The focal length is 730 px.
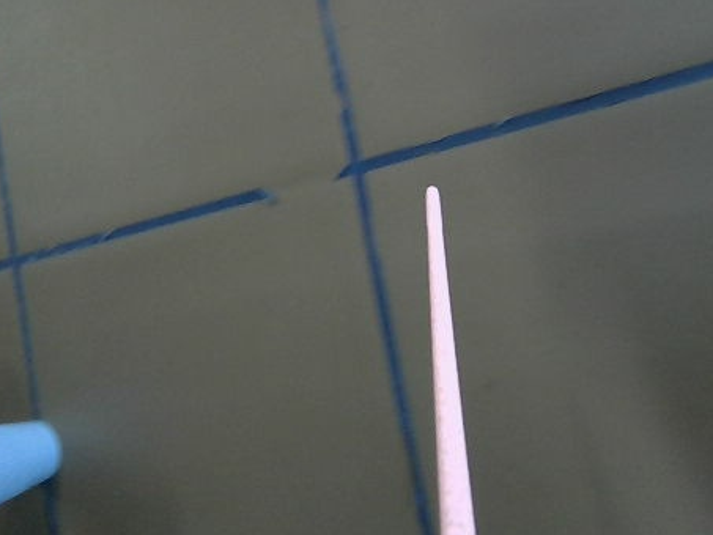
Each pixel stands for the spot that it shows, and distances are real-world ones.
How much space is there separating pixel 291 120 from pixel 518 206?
193 mm

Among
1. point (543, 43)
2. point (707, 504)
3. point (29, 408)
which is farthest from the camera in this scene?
point (29, 408)

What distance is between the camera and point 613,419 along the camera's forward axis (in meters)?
0.456

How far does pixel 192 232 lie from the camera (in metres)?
0.607

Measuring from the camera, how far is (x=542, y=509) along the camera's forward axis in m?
0.477

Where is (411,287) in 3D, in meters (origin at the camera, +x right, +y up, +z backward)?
(0.039, -0.014, -0.518)

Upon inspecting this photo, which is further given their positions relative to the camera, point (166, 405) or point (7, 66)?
point (7, 66)

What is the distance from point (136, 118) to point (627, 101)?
0.409 metres

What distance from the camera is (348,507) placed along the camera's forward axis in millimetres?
542

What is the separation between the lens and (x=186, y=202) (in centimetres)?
61.0

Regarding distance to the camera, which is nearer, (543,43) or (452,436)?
(452,436)

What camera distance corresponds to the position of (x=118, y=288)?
2.112 ft

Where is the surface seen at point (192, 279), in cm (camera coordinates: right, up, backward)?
(-13.4, -0.9, -60.7)

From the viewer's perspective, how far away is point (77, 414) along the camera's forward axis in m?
0.665

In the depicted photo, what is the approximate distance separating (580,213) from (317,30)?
246mm

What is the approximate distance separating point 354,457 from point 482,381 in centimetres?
11.4

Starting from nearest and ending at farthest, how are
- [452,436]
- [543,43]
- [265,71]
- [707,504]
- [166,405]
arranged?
1. [452,436]
2. [707,504]
3. [543,43]
4. [265,71]
5. [166,405]

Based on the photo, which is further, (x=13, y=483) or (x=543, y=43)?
(x=13, y=483)

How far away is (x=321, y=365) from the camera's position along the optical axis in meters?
0.551

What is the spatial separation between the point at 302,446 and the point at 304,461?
1.2 cm

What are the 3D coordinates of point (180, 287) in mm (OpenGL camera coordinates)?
(-146, -16, -613)

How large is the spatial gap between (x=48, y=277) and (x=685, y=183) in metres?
0.547

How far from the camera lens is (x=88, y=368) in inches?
25.95
